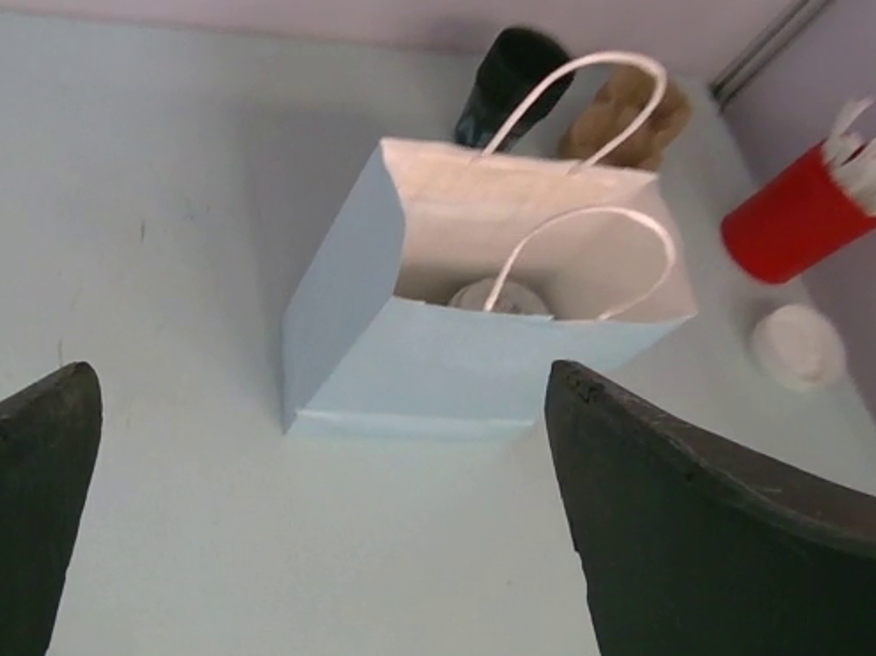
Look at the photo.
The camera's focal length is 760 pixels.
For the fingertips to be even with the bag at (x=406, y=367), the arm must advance 21 centimeters.
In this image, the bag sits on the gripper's right.
